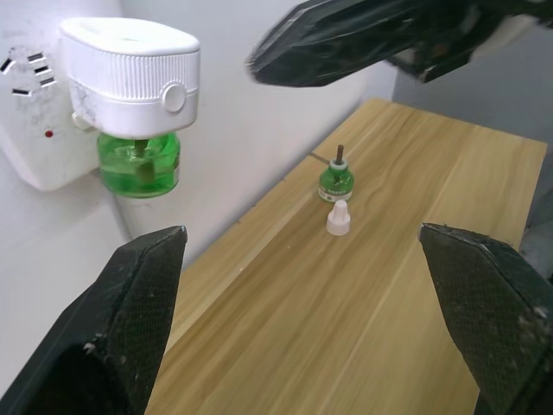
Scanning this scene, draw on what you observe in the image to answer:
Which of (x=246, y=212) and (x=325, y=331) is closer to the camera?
(x=325, y=331)

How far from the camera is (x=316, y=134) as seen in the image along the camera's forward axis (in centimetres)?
53.6

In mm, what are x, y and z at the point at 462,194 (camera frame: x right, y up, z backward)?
(229, 10, -414)

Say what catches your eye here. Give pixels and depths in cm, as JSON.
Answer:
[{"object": "small white cap", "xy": [338, 220], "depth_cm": 38.3}, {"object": "green liquid bottle", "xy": [138, 164], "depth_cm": 17.7}]

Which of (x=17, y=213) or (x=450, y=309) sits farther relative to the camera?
(x=17, y=213)

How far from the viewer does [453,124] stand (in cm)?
52.9

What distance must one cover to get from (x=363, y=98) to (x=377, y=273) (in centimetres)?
41.1

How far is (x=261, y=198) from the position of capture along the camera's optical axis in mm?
462

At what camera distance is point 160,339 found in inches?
3.00

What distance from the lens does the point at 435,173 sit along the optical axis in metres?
0.448

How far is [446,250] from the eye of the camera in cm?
9.0

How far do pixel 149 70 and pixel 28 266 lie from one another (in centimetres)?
16.0

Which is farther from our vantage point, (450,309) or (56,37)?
(56,37)

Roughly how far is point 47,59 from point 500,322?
0.678ft

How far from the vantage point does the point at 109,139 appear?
0.565 feet

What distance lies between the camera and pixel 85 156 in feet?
0.665

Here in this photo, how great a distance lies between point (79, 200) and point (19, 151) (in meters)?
0.062

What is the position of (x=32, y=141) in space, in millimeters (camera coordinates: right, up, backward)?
(-124, 32, -175)
